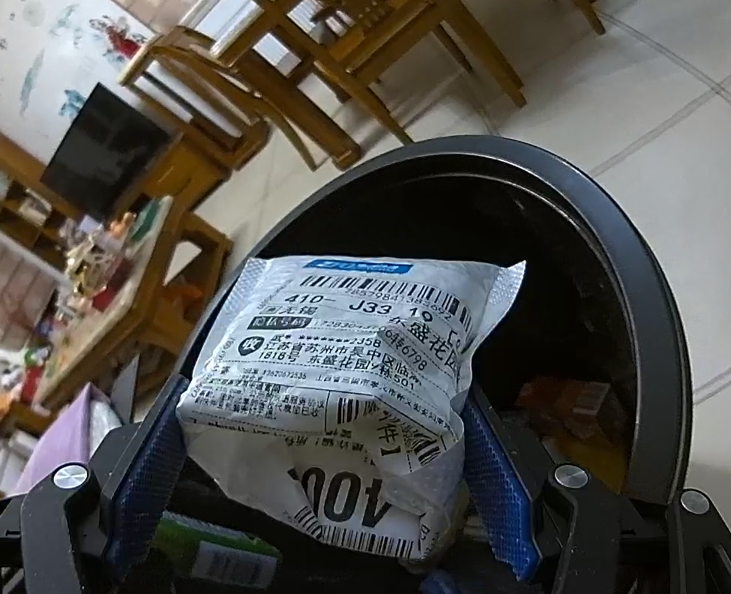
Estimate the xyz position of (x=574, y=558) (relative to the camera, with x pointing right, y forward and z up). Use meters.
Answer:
(0.033, 0.059, -0.040)

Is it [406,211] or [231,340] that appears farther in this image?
[406,211]

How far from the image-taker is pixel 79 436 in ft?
1.25

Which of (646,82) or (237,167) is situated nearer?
(646,82)

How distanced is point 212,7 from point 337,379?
3623 mm

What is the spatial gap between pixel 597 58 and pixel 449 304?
1.60m

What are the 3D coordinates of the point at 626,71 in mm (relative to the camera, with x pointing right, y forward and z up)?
(838, 1163, 679)

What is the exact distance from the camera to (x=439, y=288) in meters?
0.12

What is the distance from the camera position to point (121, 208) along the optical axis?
3.41 meters

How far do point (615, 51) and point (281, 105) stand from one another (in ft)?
4.38

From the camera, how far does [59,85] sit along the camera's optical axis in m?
3.02

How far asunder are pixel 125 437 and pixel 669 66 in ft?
5.04

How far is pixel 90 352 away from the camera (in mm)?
1898

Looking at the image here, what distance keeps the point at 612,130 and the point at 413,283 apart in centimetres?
128.6

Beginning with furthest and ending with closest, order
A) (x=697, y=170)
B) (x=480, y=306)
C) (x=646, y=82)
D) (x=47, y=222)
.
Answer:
1. (x=47, y=222)
2. (x=646, y=82)
3. (x=697, y=170)
4. (x=480, y=306)

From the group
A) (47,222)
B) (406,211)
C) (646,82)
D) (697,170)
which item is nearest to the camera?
(406,211)

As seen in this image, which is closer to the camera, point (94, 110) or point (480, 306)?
point (480, 306)

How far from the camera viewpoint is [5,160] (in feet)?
10.36

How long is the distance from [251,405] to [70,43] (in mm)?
4115

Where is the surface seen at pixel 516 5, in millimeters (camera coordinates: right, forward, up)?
(750, 1788, 1339)

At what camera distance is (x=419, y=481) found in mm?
94

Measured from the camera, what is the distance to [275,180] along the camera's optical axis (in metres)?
2.58

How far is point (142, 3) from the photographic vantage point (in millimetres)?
2705
